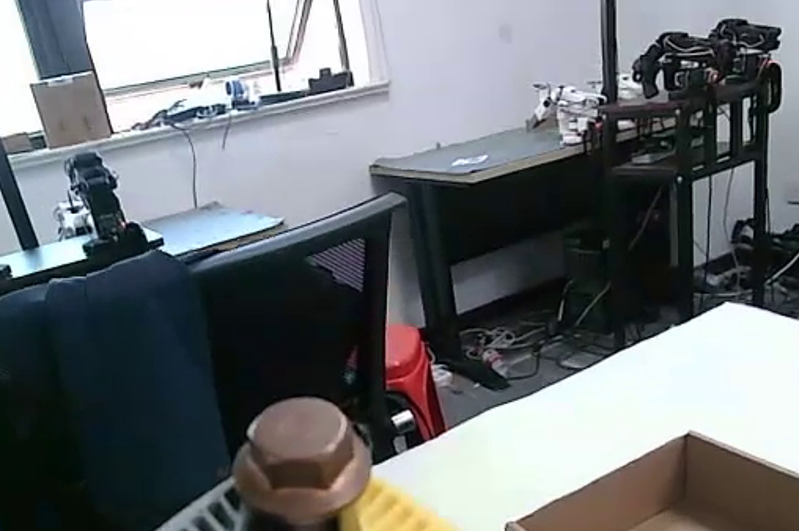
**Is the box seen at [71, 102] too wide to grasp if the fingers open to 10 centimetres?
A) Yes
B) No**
A

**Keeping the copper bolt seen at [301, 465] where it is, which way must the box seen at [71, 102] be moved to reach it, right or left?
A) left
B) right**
B

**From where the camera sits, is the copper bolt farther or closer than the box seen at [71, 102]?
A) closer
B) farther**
A

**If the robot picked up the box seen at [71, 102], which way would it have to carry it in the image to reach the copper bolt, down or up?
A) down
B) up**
A

